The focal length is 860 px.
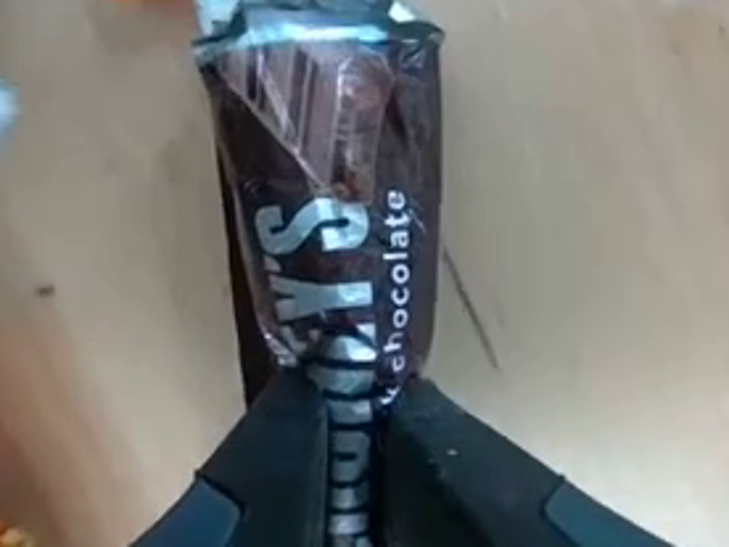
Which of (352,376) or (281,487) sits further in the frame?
(352,376)

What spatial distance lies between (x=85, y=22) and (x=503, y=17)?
0.054 meters

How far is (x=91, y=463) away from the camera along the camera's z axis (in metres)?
0.128

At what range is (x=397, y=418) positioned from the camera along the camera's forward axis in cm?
9.2

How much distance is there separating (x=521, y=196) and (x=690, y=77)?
23mm

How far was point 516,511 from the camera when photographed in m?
0.070

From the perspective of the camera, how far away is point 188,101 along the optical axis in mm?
112

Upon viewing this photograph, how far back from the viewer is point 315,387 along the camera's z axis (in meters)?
0.097

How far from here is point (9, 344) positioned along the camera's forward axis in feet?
0.411

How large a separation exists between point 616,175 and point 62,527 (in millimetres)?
97

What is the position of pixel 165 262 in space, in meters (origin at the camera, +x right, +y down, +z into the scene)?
(-0.028, -0.001, 0.118)

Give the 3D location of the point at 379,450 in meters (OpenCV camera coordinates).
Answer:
(0.001, 0.020, 0.097)

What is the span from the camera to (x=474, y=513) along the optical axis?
0.070 metres

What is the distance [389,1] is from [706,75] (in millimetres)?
37

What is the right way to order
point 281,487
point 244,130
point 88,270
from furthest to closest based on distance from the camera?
point 88,270 → point 244,130 → point 281,487

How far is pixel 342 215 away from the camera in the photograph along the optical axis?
9.5 centimetres

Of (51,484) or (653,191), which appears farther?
(51,484)

